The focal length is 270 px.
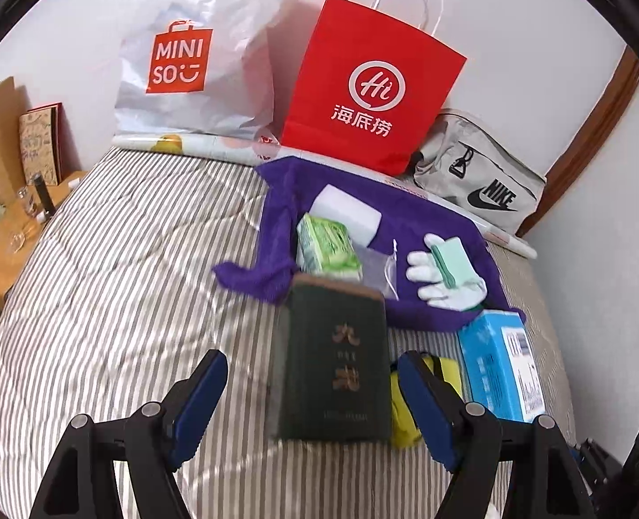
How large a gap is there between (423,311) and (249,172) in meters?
0.29

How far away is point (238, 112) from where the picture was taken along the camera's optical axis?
331 mm

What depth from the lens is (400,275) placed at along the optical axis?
1.073ft

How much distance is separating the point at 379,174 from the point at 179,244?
12.00 inches

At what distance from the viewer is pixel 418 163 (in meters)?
0.49

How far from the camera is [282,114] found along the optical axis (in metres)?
0.41

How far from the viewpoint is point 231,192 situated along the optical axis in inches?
12.95

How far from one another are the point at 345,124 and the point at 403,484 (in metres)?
0.47

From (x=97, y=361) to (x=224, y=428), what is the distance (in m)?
0.12

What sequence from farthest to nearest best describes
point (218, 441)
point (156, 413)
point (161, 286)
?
point (161, 286)
point (218, 441)
point (156, 413)

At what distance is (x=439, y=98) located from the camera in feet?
1.15

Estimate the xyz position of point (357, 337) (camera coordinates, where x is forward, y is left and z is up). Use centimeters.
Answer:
(18.7, -2.7, -5.5)

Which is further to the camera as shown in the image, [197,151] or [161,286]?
[197,151]

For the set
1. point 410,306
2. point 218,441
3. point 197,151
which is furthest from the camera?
point 197,151

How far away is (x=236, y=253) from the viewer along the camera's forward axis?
277 millimetres

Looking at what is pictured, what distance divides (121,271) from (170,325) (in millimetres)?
82

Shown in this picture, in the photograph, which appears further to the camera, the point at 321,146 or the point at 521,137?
the point at 521,137

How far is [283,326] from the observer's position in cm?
20.4

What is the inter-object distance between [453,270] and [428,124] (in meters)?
0.25

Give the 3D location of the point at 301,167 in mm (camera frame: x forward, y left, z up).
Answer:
(348, 24, 122)

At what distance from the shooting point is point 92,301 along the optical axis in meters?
0.19

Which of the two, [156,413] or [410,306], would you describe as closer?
[156,413]

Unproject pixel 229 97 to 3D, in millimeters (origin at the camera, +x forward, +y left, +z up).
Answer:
(301, 116, 217)
